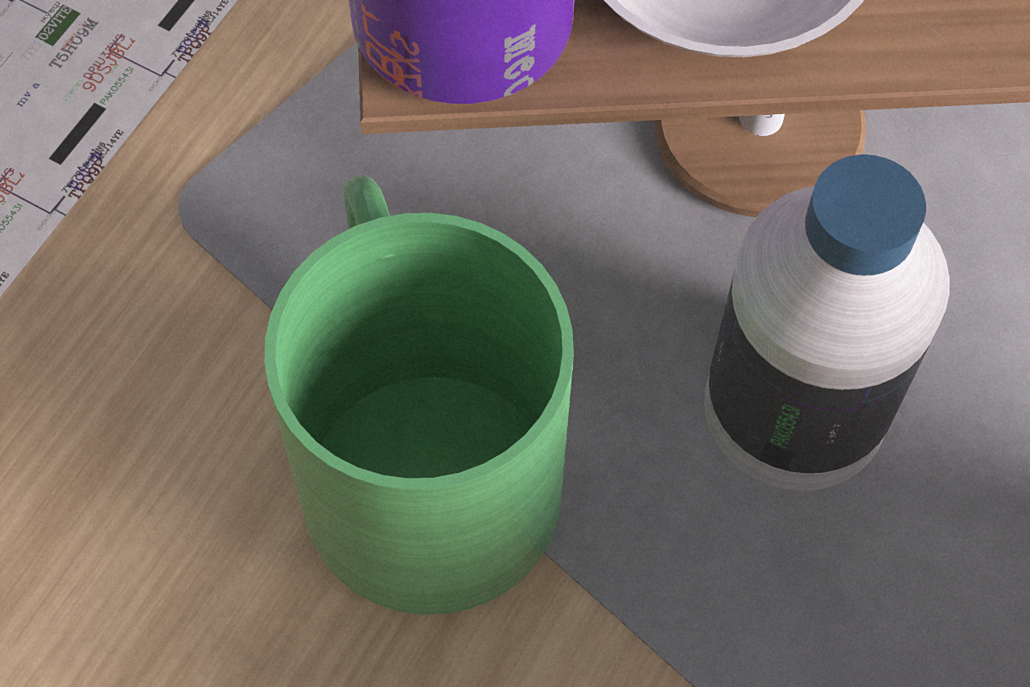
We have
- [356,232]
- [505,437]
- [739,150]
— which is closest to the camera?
[356,232]

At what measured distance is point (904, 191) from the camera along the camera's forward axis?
468 millimetres

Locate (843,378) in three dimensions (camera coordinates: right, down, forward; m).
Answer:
(0.092, 0.010, 0.493)

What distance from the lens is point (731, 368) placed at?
1.739 feet

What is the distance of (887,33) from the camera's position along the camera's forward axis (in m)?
0.530

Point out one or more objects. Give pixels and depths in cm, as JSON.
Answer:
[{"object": "mug", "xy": [422, 397], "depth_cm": 57.7}]

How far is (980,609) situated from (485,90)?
0.732 feet

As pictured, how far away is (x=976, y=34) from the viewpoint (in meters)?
0.531

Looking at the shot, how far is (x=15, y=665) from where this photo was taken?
1.778 feet

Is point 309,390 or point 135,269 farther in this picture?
point 135,269

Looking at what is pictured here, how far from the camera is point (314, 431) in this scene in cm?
55.4

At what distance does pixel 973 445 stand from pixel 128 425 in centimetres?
27.6

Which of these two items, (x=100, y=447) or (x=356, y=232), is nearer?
(x=356, y=232)

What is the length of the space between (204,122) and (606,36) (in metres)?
0.173

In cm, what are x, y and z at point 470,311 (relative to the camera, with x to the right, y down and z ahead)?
(-1.4, -1.0, 53.5)

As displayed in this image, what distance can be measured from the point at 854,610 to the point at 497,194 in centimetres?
18.8

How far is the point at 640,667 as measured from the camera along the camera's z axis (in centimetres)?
54.4

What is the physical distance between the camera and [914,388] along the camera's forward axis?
0.585 metres
